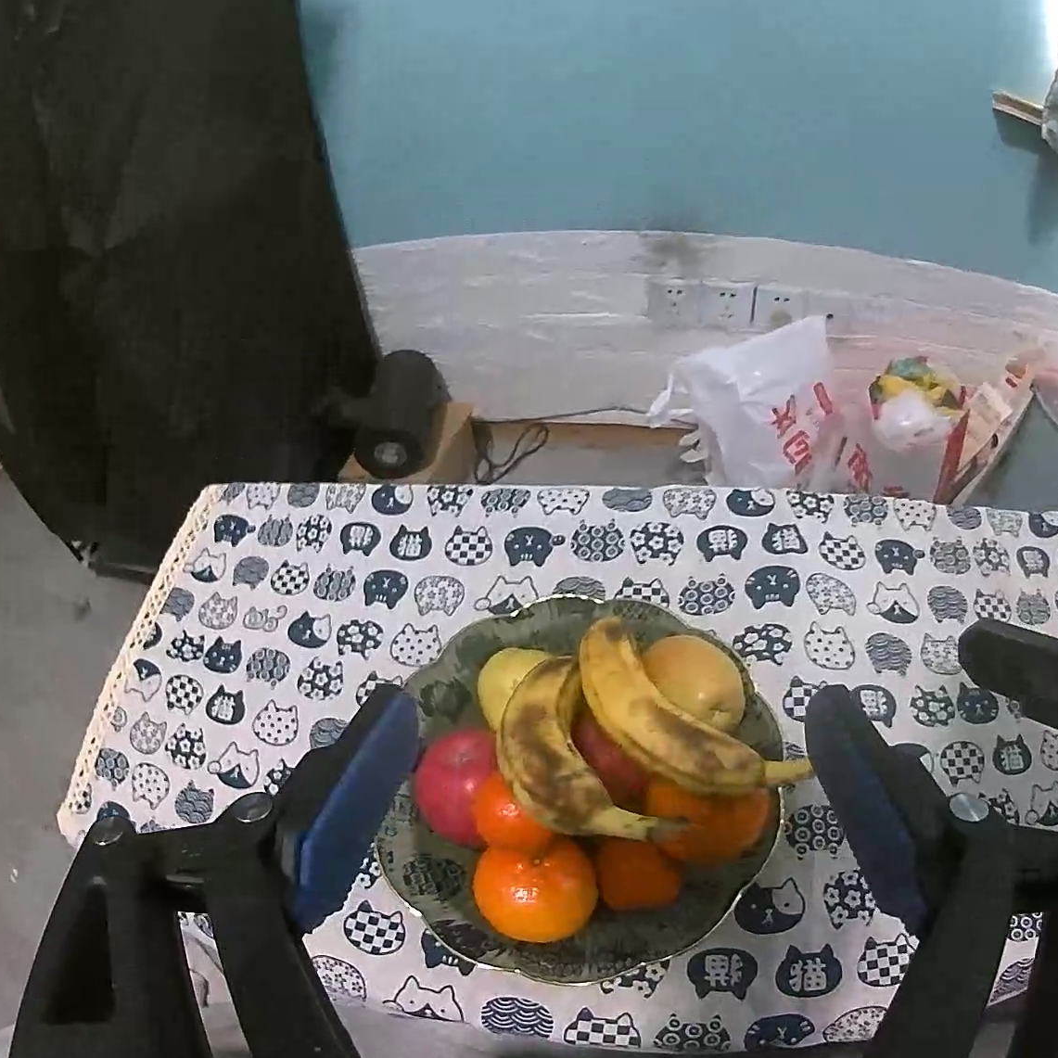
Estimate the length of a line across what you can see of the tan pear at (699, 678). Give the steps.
Actual size: about 6.4 cm
Endpoints: (650, 645), (745, 708)
Apparent size = sqrt((745 - 650)^2 + (708 - 645)^2) = 114 px
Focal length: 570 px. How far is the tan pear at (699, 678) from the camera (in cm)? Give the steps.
Distance = focal length * actual size / apparent size = 570 * 6.4 / 114 = 32.0 cm
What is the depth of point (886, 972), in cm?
22.6
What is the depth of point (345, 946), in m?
0.248
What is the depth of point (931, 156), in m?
0.599
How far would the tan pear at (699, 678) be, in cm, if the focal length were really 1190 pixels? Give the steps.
Distance = focal length * actual size / apparent size = 1190 * 6.4 / 114 = 66.8 cm
